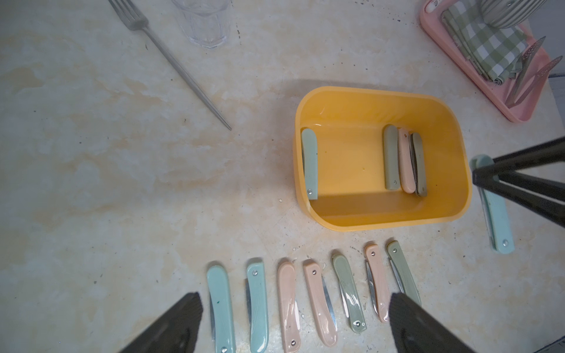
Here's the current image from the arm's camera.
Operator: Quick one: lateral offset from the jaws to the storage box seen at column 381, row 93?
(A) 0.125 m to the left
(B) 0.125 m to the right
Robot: B
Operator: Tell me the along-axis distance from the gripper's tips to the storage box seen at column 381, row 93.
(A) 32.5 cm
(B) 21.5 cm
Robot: B
